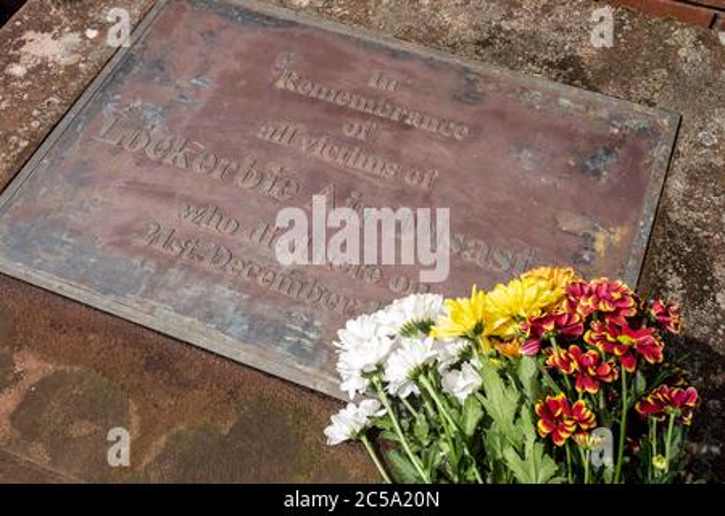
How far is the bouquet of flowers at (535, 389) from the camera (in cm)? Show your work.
Edge pixels: (341, 389), (697, 389)
Physical span ≈ 29.7 cm
Apparent span = 697 − 341 = 356 px
Focal length ≈ 1160 px
Depth = focal length × physical span / apparent span = 1160 × 29.7 / 356 = 96.8 cm
